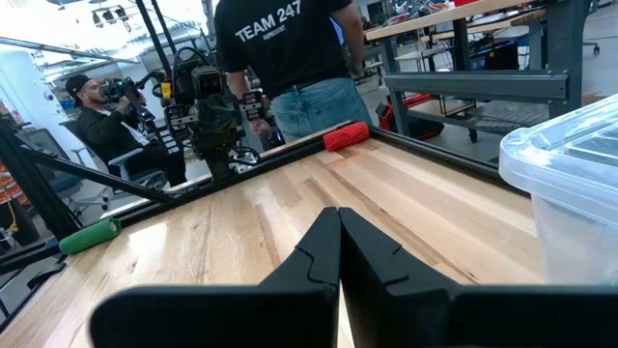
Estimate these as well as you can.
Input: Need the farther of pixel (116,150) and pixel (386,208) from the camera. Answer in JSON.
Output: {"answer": "pixel (116,150)"}
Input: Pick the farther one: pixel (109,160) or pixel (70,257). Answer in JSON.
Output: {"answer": "pixel (109,160)"}
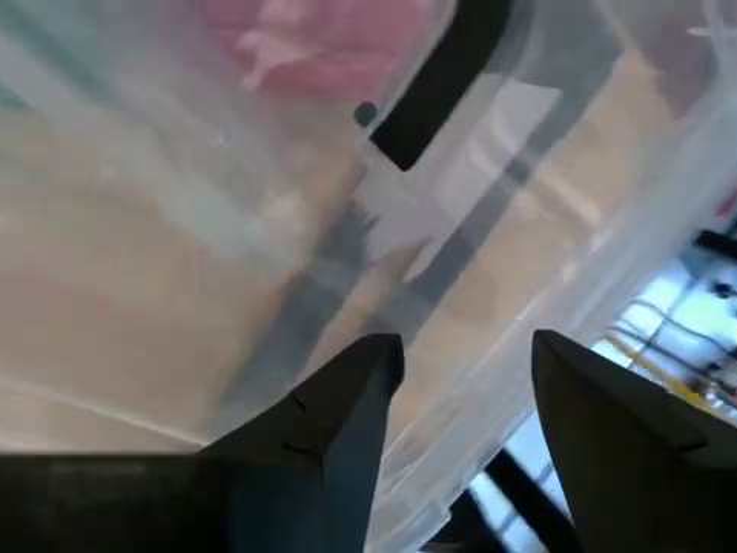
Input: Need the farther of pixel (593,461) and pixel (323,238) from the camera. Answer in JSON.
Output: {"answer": "pixel (323,238)"}
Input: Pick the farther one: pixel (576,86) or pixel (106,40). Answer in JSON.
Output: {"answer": "pixel (576,86)"}
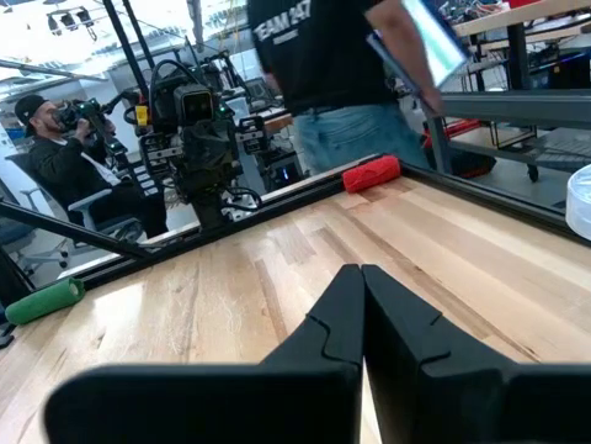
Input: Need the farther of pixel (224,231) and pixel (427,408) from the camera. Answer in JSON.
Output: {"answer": "pixel (224,231)"}
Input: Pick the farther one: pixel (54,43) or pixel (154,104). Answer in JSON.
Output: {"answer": "pixel (54,43)"}
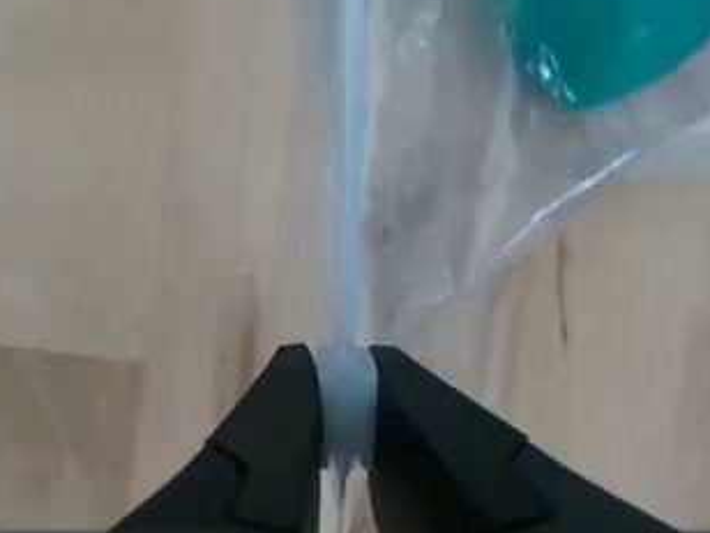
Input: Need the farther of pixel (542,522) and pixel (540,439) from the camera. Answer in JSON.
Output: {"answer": "pixel (540,439)"}
